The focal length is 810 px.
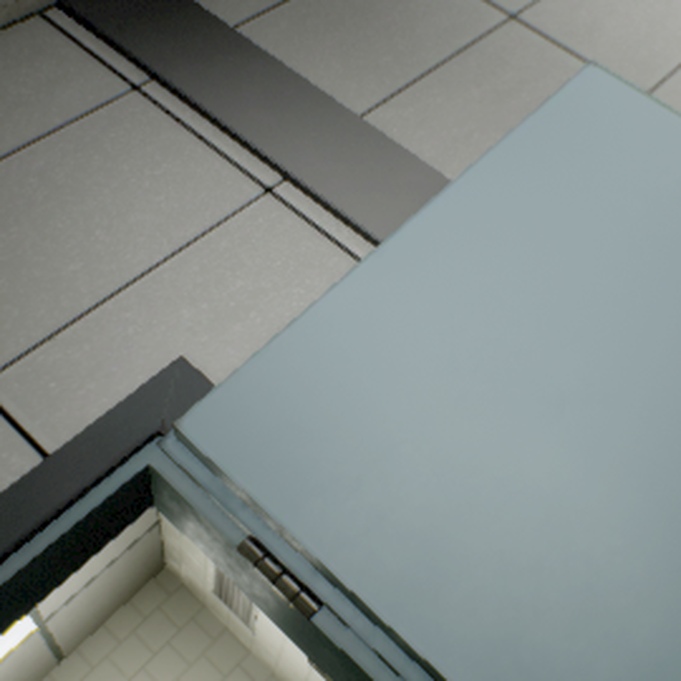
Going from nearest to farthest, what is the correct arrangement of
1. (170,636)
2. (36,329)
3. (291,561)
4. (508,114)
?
(291,561), (36,329), (508,114), (170,636)

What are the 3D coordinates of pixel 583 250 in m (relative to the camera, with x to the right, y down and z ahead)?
(0.53, -0.20, 1.77)

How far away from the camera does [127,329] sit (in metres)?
1.70

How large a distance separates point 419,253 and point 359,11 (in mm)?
1097

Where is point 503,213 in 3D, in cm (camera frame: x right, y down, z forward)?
(36, -28, 181)

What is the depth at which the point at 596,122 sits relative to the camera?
1.98 meters

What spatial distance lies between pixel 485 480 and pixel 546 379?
0.26 m

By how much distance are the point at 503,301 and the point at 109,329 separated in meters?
0.83

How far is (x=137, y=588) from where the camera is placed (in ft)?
20.3

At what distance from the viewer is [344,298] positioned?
165cm

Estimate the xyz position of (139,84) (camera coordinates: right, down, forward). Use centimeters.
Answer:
(-53, -68, 213)

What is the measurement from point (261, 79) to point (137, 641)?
5.08 metres

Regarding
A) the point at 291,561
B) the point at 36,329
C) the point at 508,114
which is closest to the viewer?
the point at 291,561

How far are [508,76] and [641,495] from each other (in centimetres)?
138

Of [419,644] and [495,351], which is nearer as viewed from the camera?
[419,644]

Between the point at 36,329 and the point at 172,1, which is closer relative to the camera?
the point at 36,329

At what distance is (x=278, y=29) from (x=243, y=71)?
27 centimetres

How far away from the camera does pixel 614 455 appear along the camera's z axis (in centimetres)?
152

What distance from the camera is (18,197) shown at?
1.86 metres

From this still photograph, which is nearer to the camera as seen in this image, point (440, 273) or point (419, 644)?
point (419, 644)

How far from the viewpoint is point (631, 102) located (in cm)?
203

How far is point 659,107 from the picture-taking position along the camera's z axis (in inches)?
79.7

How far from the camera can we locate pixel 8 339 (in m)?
1.65
